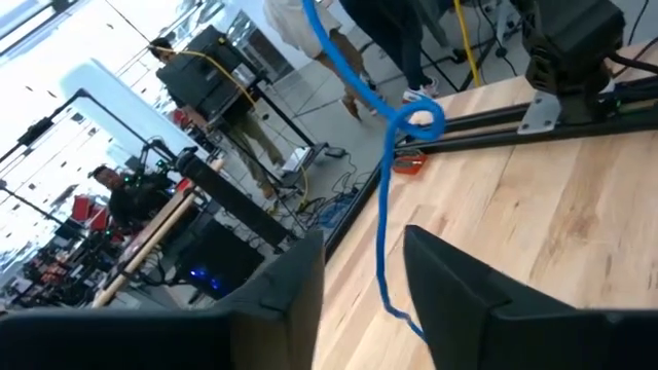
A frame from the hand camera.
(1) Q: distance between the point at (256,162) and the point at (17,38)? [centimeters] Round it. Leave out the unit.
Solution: 209
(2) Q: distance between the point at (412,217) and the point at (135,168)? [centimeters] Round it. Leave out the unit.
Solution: 279
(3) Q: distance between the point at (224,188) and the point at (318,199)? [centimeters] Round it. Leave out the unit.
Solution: 97
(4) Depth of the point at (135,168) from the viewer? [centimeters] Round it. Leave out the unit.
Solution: 272
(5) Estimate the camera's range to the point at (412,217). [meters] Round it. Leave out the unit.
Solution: 0.56
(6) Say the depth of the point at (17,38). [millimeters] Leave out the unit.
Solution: 2634
